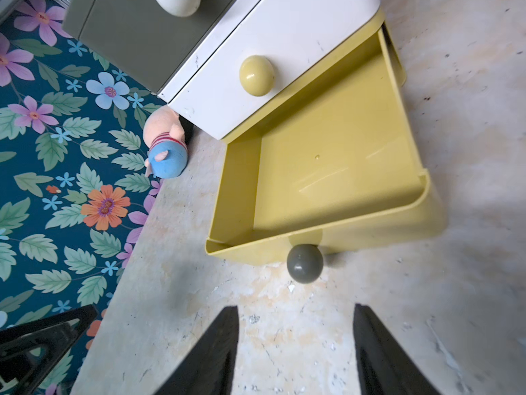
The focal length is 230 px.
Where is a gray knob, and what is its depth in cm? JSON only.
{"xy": [304, 264], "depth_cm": 16.7}
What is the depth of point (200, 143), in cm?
52.2
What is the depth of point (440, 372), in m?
0.128
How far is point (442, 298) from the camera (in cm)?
14.1
